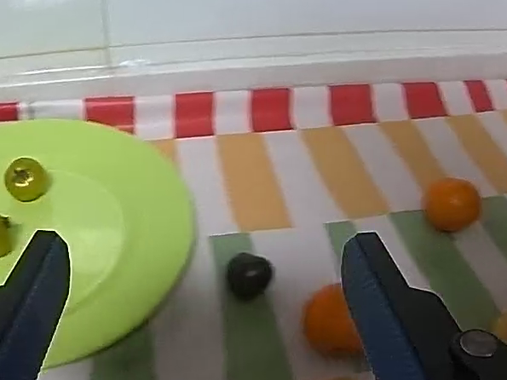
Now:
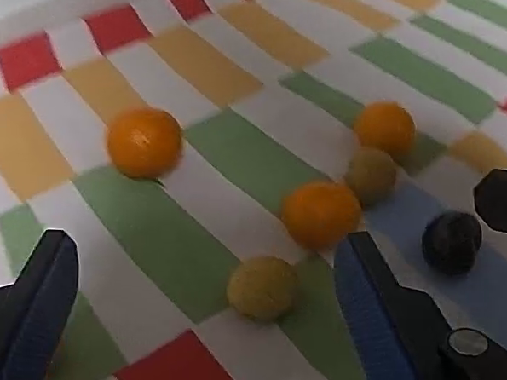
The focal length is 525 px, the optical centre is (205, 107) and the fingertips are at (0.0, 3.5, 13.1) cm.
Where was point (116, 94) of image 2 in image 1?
[421, 155]
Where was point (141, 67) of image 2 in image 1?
[441, 139]
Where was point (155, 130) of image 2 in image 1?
[466, 198]
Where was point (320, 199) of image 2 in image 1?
out of view
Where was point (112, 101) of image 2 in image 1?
[420, 160]
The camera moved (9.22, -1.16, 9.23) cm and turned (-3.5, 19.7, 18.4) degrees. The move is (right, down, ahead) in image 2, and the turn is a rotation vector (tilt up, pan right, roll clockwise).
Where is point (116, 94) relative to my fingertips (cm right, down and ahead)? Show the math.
Same point in image 1: (421, 155)
Lens distortion: too large to triangulate
Depth by eye: about 34.6 cm
Right of the camera = (x - centre x) * depth / focal length = (116 - 205) * 34.6 / 525 = -5.9 cm
Down from the camera = (y - centre y) * depth / focal length = (94 - 107) * 34.6 / 525 = -0.9 cm
Offset = (right, down, depth) - fingertips = (-5.9, -0.9, 34.6) - (0.0, 3.5, 13.1) = (-5.9, -4.4, 21.5) cm
Between the fingers? no
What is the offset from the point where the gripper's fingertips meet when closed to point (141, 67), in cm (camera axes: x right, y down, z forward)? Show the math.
Same point in image 1: (441, 139)
Lens distortion: too large to triangulate
Depth by eye: about 37.1 cm
Right of the camera = (x - centre x) * depth / focal length = (141 - 205) * 37.1 / 525 = -4.5 cm
Down from the camera = (y - centre y) * depth / focal length = (67 - 107) * 37.1 / 525 = -2.8 cm
Offset = (right, down, depth) - fingertips = (-4.5, -2.8, 37.1) - (0.0, 3.5, 13.1) = (-4.5, -6.3, 24.0) cm
Between the fingers? no
